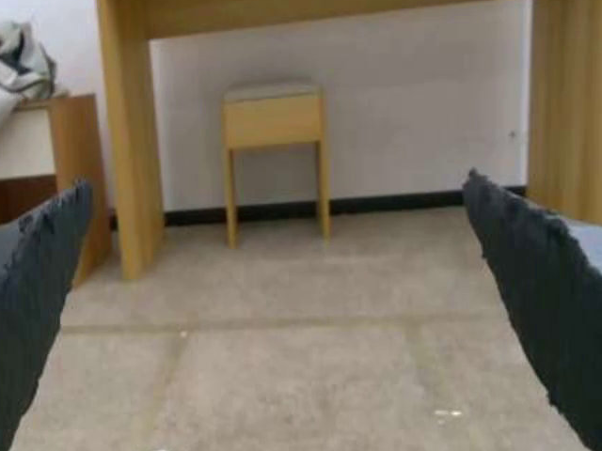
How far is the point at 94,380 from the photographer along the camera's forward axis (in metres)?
0.933

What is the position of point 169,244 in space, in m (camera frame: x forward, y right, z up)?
(1.621, -0.477, -0.051)

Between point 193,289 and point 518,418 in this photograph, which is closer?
point 518,418

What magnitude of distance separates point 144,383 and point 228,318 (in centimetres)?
26.6

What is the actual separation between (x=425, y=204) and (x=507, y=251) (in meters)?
1.739

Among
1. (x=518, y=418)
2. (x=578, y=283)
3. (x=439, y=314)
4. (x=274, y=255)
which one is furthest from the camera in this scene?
(x=274, y=255)

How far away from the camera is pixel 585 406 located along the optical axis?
0.093 meters

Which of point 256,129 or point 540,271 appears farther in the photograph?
point 256,129

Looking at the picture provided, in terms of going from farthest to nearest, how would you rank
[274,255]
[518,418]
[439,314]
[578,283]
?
[274,255] → [439,314] → [518,418] → [578,283]

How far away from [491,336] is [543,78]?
81.7 centimetres

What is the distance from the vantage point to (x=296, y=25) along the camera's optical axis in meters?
1.696

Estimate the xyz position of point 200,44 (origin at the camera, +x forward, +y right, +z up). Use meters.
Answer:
(1.697, -0.384, 0.521)

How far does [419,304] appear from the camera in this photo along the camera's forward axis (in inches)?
46.00

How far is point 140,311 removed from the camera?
3.921 feet

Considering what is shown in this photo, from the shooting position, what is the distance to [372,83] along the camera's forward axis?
1.737m

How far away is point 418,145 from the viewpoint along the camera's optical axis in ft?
5.821

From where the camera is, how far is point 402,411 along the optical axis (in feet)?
2.760

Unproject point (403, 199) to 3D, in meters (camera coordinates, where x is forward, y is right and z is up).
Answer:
(1.800, 0.380, 0.077)

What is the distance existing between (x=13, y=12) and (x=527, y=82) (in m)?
1.967

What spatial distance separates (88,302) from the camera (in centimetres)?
125.0

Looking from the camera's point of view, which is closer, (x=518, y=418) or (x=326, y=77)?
(x=518, y=418)

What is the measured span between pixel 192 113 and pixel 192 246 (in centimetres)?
41.4

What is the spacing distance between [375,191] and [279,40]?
22.15 inches
